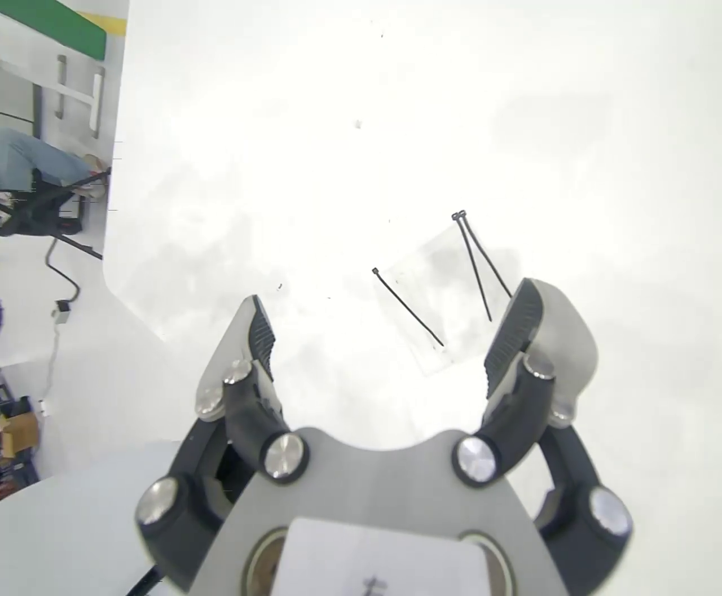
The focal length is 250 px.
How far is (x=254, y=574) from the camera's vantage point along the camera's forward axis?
0.147 ft

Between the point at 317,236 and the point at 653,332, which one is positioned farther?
the point at 317,236

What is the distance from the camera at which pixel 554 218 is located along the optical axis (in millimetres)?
192

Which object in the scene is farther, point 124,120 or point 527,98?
point 124,120

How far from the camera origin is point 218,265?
361 millimetres

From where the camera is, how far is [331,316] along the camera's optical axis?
0.284m

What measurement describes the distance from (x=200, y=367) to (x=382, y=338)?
0.322 metres

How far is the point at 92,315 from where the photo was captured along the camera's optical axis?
6.965 ft

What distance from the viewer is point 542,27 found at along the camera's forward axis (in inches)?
7.46

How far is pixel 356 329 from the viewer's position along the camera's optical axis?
271 mm

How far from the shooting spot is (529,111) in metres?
0.196

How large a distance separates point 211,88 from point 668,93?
48.1cm

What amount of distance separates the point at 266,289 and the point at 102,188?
2.548m

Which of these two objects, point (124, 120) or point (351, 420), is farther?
point (124, 120)

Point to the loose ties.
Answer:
(472, 266)

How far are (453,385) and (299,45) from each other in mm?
395

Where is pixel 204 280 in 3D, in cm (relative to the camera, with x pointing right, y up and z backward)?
(-26.8, -0.2, -37.6)

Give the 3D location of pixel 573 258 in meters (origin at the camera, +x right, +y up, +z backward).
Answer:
(0.143, 0.015, -0.188)
